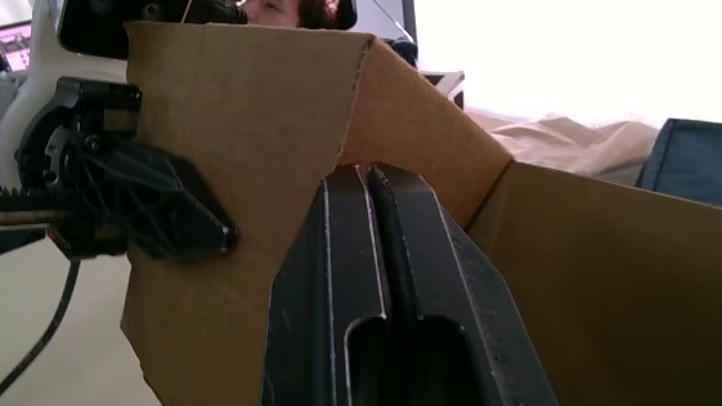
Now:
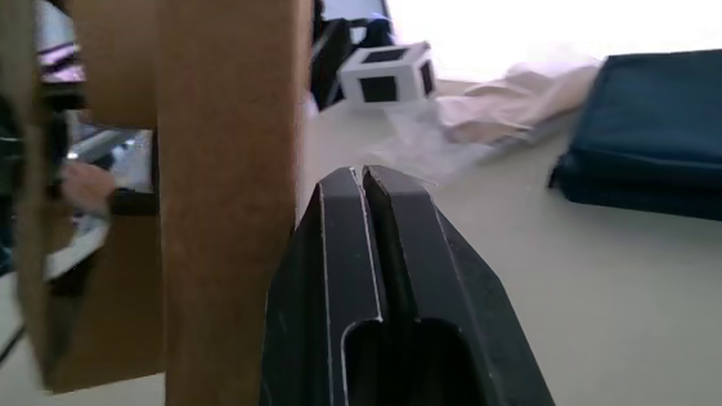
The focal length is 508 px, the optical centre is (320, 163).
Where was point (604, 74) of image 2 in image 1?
[665, 136]
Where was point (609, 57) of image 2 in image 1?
[669, 120]
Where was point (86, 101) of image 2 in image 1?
moved
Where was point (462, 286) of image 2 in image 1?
on the gripper
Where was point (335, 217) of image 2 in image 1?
on the gripper
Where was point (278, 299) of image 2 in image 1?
on the gripper
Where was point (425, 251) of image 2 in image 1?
on the gripper
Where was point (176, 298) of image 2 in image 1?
on the gripper
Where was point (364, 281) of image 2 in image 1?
on the gripper
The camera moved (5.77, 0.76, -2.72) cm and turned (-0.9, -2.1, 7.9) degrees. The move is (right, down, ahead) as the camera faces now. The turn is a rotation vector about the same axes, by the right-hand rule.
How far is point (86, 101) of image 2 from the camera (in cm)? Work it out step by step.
Same point in image 1: it moved, so can't triangulate
Depth ~ 11.9 cm
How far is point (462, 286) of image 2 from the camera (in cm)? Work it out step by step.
Same point in image 1: it moves with the camera, so can't triangulate
Depth ~ 6.2 cm
